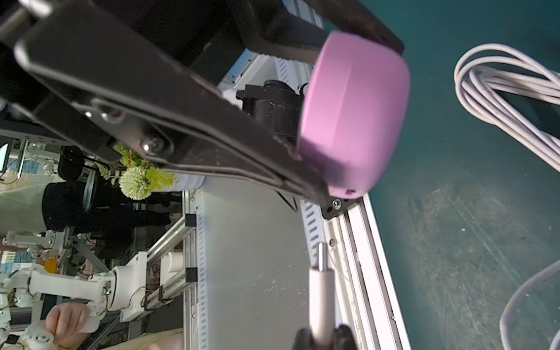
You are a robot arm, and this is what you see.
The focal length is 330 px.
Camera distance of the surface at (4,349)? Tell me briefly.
About 34.2 inches.
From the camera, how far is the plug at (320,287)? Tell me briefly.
3.5 inches or so.
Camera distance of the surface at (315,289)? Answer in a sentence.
The surface at (315,289) sits about 3.5 inches away.
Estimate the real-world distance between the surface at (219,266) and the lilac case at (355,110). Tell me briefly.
About 26.8 inches.
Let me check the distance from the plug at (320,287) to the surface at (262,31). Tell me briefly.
Looks like 3.5 inches.
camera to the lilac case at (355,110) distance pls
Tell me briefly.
Looks like 2.9 inches.
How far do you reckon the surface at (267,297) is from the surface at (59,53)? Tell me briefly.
About 20.8 inches.
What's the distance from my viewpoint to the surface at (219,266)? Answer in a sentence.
I'd estimate 28.0 inches.
